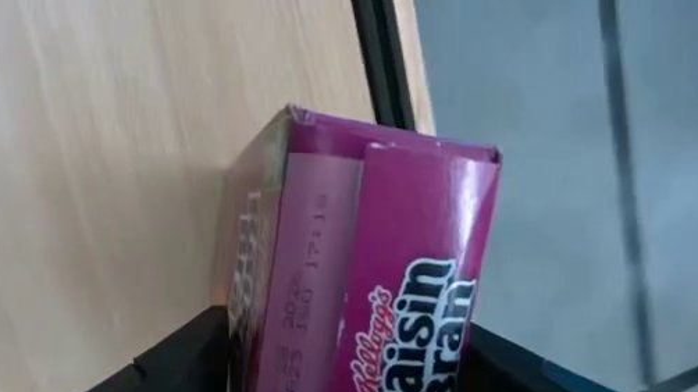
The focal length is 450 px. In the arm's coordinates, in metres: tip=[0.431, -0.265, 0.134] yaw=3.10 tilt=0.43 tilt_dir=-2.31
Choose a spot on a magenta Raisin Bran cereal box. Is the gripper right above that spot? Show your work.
Magenta Raisin Bran cereal box: at (394, 275)
Where the gripper would land: (331, 325)
Error right in the picture ≈ -0.003 m
Error up in the picture ≈ 0.015 m
Picture right, in the arm's axes = (cos(yaw), sin(yaw)) = (cos(3.10), sin(3.10)) = (-0.999, 0.042)
Picture up, in the arm's axes = (-sin(yaw), cos(yaw)) = (-0.042, -0.999)
Move = error right × picture right + error up × picture up = -0.003 × (-0.999, 0.042) + 0.015 × (-0.042, -0.999) = (0.002, -0.015) m
New position = tip + move = (0.431, -0.265) + (0.002, -0.015) = (0.433, -0.280) m
Length of the move = √(0.002² + (-0.015)²) = 0.015 m
Lined up (within 0.02 m)? 0.015 < 0.02, so yes
